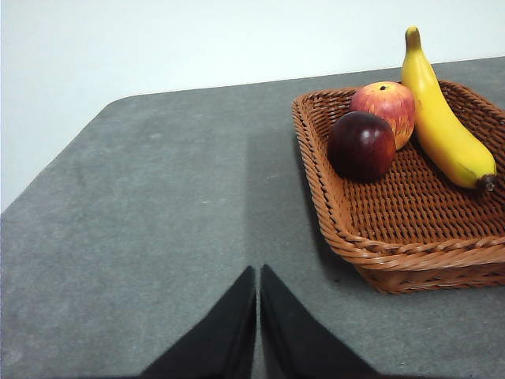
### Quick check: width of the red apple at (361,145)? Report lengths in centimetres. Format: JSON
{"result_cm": 6.1}

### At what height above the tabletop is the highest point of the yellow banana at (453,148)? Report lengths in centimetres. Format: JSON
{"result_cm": 11.6}

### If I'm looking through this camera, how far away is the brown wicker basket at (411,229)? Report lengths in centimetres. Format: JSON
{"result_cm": 29.2}

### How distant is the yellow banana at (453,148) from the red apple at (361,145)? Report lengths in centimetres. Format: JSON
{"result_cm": 8.2}

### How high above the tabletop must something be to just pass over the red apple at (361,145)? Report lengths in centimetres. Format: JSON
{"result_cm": 7.3}

